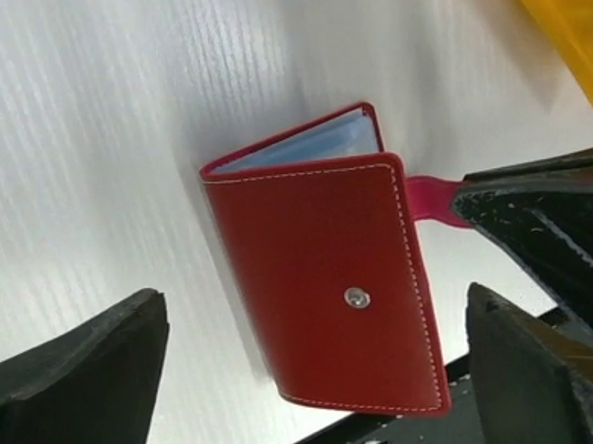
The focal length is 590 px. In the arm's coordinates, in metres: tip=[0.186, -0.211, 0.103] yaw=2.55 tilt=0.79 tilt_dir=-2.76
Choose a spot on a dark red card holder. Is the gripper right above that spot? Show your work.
Dark red card holder: pixel (317, 234)
Where the gripper would land: (197, 227)
Gap right in the image ~ 0.027 m
Gap up in the image ~ 0.004 m
Image right, in the arm's axes = (cos(yaw), sin(yaw)) = (cos(2.55), sin(2.55)) = (-0.830, 0.558)
Image up, in the arm's axes = (-sin(yaw), cos(yaw)) = (-0.558, -0.830)
Move = gap right * image right + gap up * image up = 0.027 * (-0.830, 0.558) + 0.004 * (-0.558, -0.830) = (-0.025, 0.012) m
Target = tip + move = (0.186, -0.211) + (-0.025, 0.012) = (0.161, -0.199) m
Distance to move = sqrt((-0.025)**2 + 0.012**2) = 0.028 m
Lined up (within 0.02 m)? 0.028 >= 0.02, so no
